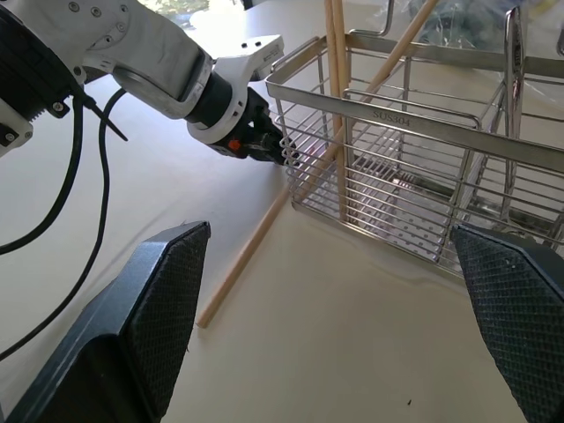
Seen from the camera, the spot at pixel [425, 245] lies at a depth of 28.6cm.
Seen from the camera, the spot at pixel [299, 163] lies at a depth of 33.3cm.
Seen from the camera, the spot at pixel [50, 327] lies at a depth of 29.3cm.
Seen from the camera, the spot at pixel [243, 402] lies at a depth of 22.7cm.
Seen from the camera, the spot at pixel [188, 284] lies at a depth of 8.4cm.
